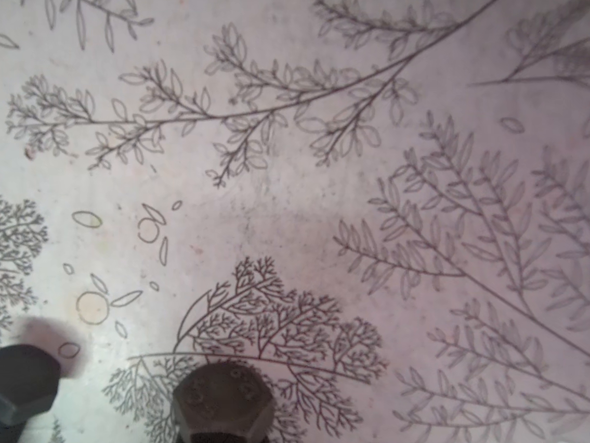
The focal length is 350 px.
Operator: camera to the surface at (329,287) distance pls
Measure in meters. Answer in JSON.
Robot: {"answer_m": 0.09}
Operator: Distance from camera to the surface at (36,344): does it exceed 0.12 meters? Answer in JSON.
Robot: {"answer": false}
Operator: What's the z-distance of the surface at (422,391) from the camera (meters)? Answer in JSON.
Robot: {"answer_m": 0.10}
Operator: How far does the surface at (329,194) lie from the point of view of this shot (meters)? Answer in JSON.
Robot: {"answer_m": 0.09}
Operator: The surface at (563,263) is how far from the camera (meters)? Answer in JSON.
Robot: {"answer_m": 0.10}
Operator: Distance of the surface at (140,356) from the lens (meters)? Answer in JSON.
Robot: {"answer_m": 0.09}
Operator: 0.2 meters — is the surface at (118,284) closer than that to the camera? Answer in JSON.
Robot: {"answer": true}
